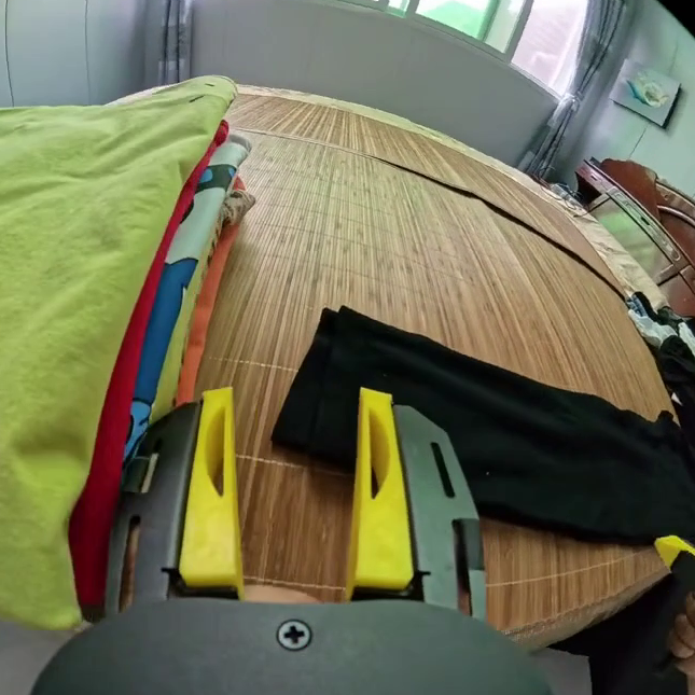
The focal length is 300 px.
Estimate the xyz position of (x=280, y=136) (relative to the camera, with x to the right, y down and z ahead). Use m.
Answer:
(-0.146, -0.549, 0.677)

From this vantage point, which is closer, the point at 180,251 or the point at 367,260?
the point at 180,251

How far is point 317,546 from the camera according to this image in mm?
171

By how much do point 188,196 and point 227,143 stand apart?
0.15 m

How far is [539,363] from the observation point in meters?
0.41

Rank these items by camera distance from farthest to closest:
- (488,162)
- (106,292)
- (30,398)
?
1. (488,162)
2. (106,292)
3. (30,398)

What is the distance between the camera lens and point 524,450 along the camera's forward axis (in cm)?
27.2

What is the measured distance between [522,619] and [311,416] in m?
0.27

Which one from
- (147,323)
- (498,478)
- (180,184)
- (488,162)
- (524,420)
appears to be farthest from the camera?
(488,162)

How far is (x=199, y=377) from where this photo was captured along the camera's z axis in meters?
0.23

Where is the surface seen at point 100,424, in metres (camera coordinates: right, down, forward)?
(-0.090, 0.025, 0.085)

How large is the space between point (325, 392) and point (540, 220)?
1147mm

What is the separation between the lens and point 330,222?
0.44 metres

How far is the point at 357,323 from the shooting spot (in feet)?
0.97

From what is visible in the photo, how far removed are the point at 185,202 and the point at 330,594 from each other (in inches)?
10.87

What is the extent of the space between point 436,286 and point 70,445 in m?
0.43

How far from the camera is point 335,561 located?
0.17m

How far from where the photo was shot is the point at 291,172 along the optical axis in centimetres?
53.2

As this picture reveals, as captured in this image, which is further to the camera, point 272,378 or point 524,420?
point 524,420

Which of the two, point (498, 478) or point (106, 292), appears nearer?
point (106, 292)

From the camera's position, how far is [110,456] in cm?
8.4

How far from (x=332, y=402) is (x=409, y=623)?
19.8 centimetres

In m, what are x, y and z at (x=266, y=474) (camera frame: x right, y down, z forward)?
(-0.055, 0.087, 0.192)
